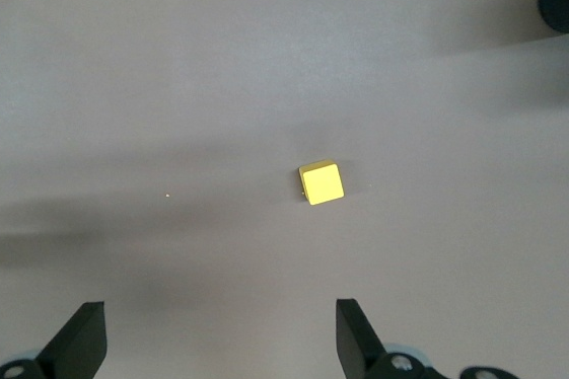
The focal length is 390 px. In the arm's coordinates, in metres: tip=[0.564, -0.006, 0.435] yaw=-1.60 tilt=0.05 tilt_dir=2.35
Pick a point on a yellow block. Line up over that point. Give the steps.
Yellow block: pixel (323, 183)
Going straight down, the gripper lands at: (246, 160)
Gap right in the image ≈ 0.108 m
Gap up in the image ≈ -0.029 m
Image right, in the arm's axes = (cos(yaw), sin(yaw)) = (cos(-1.60), sin(-1.60)) = (-0.029, -1.000)
Image up, in the arm's axes = (-sin(yaw), cos(yaw)) = (1.000, -0.029)
Move = gap right × image right + gap up × image up = 0.108 × (-0.029, -1.000) + (-0.029) × (1.000, -0.029) = (-0.032, -0.107) m
Target = tip + move = (0.564, -0.006) + (-0.032, -0.107) = (0.532, -0.113) m
Length of the move = √((-0.032)² + (-0.107)²) = 0.112 m
Already lined up (within 0.02 m)? 0.112 ≥ 0.02, so no
